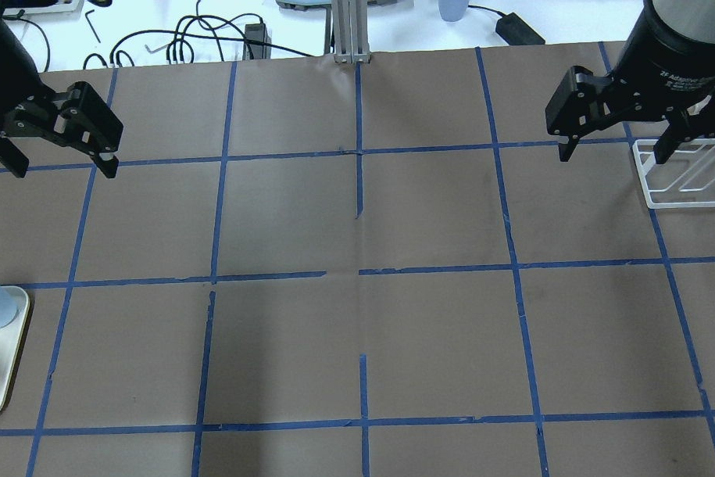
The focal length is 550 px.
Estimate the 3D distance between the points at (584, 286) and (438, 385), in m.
0.28
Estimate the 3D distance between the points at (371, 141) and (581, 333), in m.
0.48
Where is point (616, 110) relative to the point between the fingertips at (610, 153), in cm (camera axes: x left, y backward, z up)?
3.2, 7.7, 1.8
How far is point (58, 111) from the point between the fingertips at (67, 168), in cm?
10.5
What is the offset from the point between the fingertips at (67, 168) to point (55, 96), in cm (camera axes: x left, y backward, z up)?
-3.9, 9.5, 3.8
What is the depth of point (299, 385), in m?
0.81
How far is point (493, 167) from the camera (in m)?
0.95
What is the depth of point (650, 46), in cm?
39.0
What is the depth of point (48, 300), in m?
0.90
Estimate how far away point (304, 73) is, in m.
1.07
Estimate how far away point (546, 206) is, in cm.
91.1
